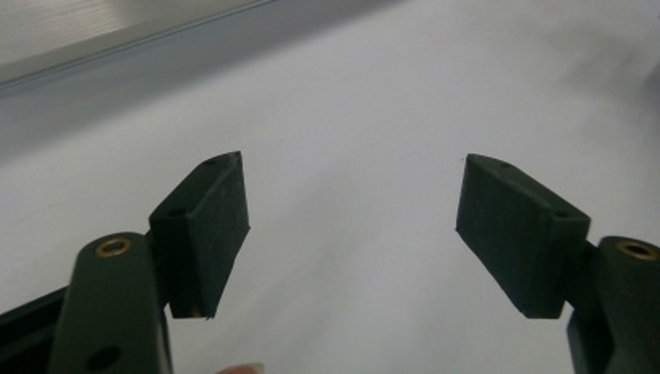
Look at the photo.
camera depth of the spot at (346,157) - 20.6 centimetres
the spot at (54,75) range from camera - 19.3 centimetres
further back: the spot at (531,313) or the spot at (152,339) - the spot at (531,313)
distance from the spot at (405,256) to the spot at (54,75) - 21.5 centimetres
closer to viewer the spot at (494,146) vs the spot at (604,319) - the spot at (604,319)
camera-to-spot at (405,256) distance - 18.1 centimetres
